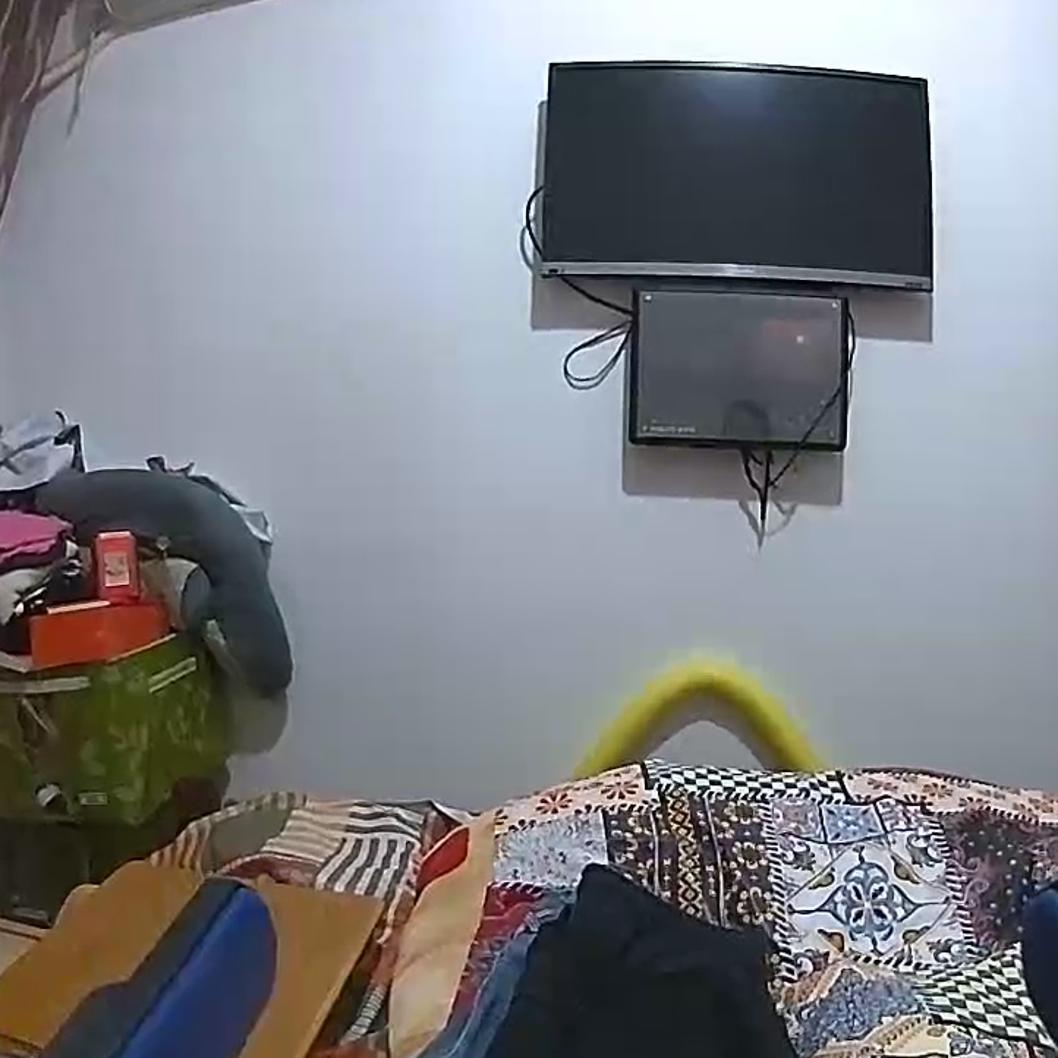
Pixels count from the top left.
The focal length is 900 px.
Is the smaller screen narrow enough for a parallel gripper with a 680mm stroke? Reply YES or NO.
YES

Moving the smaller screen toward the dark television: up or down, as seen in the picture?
up

